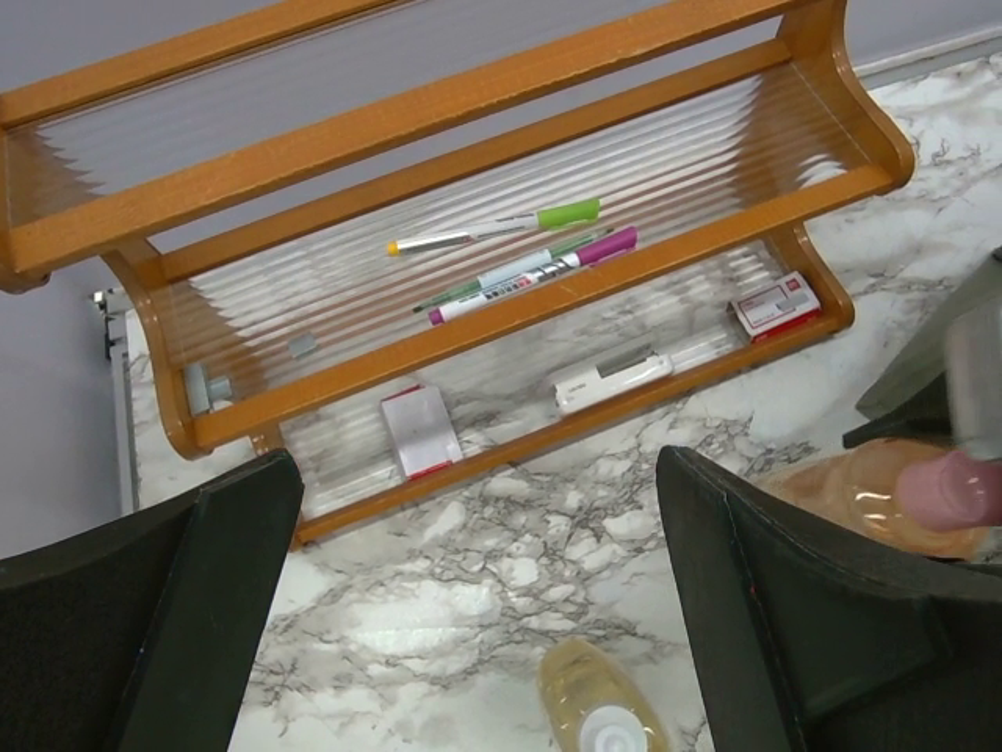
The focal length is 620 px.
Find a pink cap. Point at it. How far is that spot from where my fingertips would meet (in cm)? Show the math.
Where the fingertips would meet: at (476, 460), depth ≈ 14.9 cm
Pink cap: at (951, 492), depth ≈ 22.6 cm
Forward = object depth − fingertip depth = 22.6 − 14.9 = 7.7 cm
Right of the fingertips ≈ 17.3 cm
Down from the fingertips ≈ 2.2 cm
Total distance = √(forward² + right² + down²) = √(7.7² + 17.3² + 2.2²) = 19.1 cm
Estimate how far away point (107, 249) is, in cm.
25.9
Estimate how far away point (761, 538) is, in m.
0.091
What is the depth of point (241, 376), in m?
0.379
